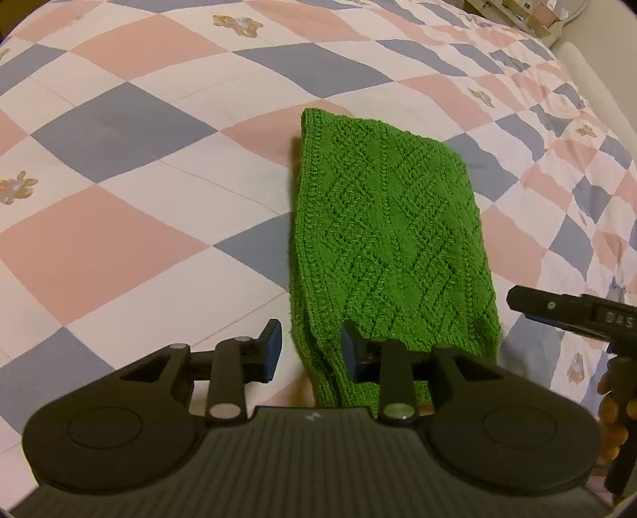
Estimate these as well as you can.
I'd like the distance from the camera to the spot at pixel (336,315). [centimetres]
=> 21.2 centimetres.
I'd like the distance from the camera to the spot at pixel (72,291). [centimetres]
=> 18.0 centimetres.
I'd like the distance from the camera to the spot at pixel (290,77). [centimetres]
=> 33.5 centimetres.
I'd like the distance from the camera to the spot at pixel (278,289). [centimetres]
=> 23.5 centimetres.
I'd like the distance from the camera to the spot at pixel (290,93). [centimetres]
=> 32.6 centimetres.
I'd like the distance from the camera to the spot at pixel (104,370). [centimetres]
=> 16.6 centimetres.
